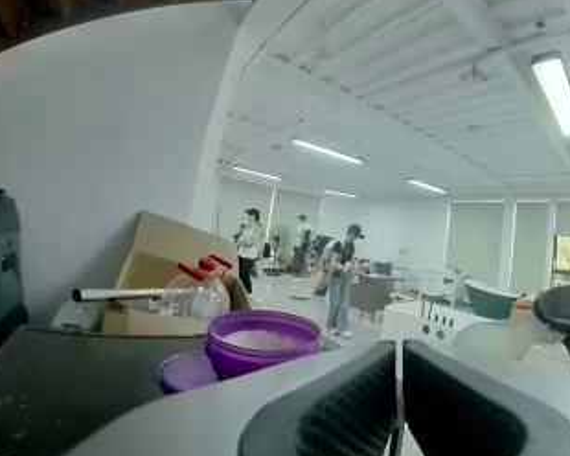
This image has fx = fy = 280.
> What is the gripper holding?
The gripper isn't holding anything.
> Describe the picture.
A gripper's dark fingers are in front of a purple tub and a cardboard box on a dark surface, with people standing in a bright white room behind.
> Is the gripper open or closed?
Almost fully closed.
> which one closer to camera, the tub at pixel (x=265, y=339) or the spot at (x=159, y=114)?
tub at pixel (x=265, y=339)
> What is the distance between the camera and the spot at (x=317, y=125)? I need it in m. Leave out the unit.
3.72
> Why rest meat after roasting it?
Resting helps the meat keep its juices when it is cut.
